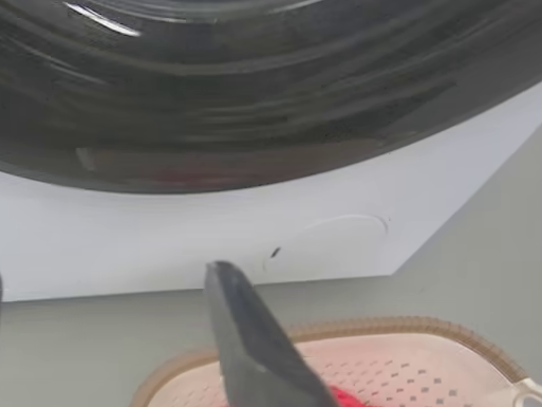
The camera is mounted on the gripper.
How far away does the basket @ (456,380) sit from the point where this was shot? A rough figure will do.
44 centimeters from the camera.
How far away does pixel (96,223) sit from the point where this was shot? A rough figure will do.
40 centimeters from the camera.
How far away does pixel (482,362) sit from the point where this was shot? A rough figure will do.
43 centimeters from the camera.
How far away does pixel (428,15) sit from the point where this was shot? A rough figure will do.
29 centimeters from the camera.
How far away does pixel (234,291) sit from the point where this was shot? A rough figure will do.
10 centimeters from the camera.
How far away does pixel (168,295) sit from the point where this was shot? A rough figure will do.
55 centimeters from the camera.
